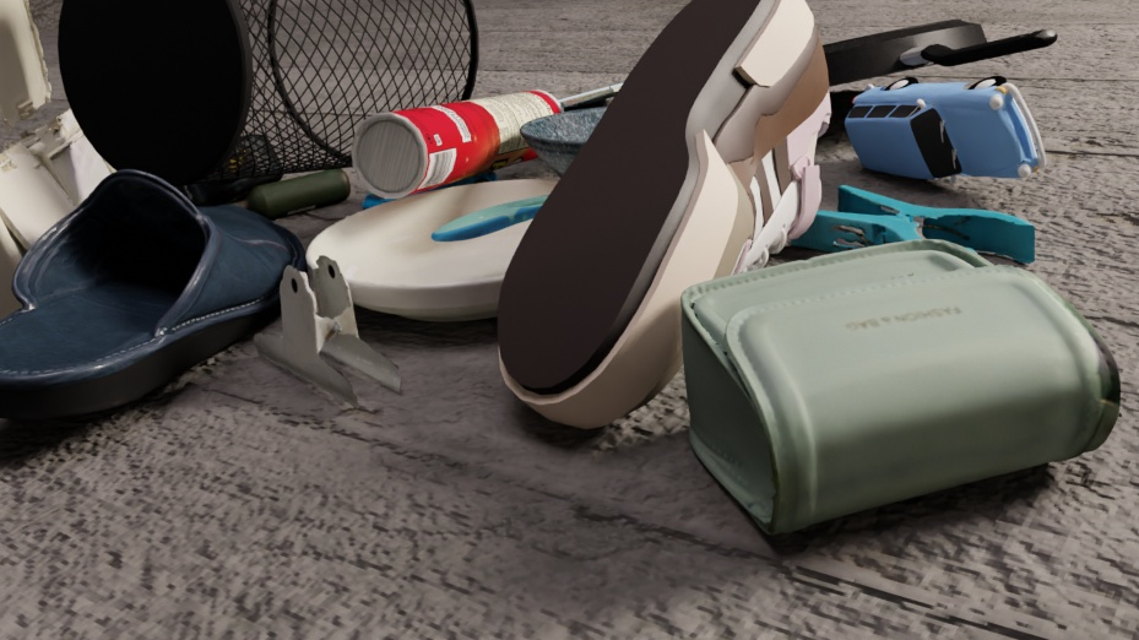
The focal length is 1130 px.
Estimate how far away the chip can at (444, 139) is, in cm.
74.1
